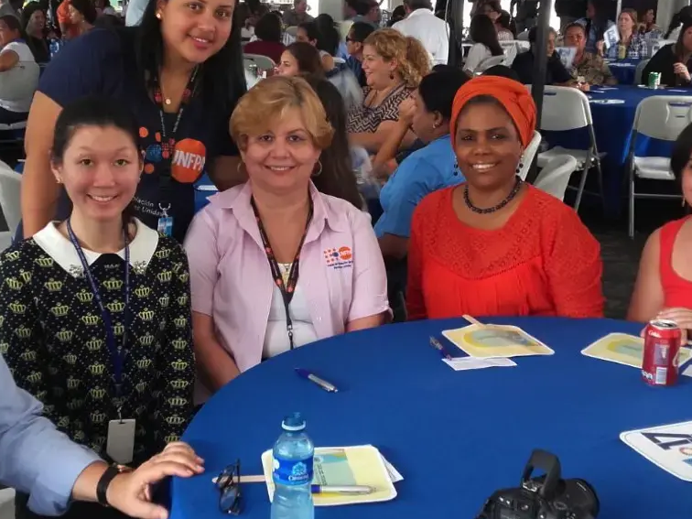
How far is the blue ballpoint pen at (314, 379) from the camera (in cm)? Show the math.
Opposite edges: (296, 368), (337, 392)
True size parallel to the image plane ≈ 9.6 cm
Size in the image = √((337 − 296)² + (392 − 368)²) = 48 px
Focal length ≈ 900 px
Distance = focal length × true size ÷ size in the image = 900 × 9.6 ÷ 48 = 180.0 cm
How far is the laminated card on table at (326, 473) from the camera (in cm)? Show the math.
Opposite edges: (264, 480), (391, 474)
True size parallel to the image plane ≈ 20.6 cm
Size in the image = √((391 − 264)² + (480 − 474)²) = 127 px
Distance = focal length × true size ÷ size in the image = 900 × 20.6 ÷ 127 = 146.0 cm
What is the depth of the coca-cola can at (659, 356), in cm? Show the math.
Opposite edges: (662, 319), (659, 386)
True size parallel to the image plane ≈ 13.8 cm
Size in the image = √((662 − 659)² + (386 − 319)²) = 67 px
Distance = focal length × true size ÷ size in the image = 900 × 13.8 ÷ 67 = 185.4 cm
